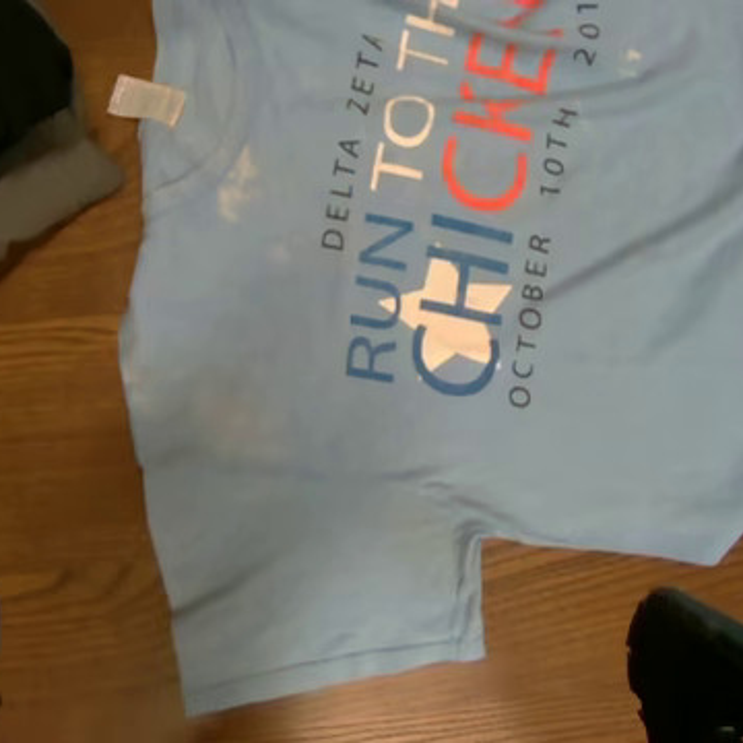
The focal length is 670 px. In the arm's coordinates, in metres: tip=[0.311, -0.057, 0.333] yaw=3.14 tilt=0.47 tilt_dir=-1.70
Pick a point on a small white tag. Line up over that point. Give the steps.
Small white tag: at (147, 98)
Going straight down, the gripper lands at: (281, 430)
Gap right in the picture ≈ -0.088 m
Gap up in the picture ≈ 0.214 m
Picture right, in the arm's axes = (cos(yaw), sin(yaw)) = (cos(3.14), sin(3.14)) = (-1.000, 0.002)
Picture up, in the arm's axes = (-sin(yaw), cos(yaw)) = (-0.002, -1.000)
Move = gap right * picture right + gap up * picture up = -0.088 * (-1.000, 0.002) + 0.214 * (-0.002, -1.000) = (0.088, -0.214) m
Target = tip + move = (0.311, -0.057) + (0.088, -0.214) = (0.399, -0.271) m
Distance to move = sqrt(0.088^2 + (-0.214)^2) = 0.231 m
Already lined up (within 0.02 m)? 0.231 >= 0.02, so no
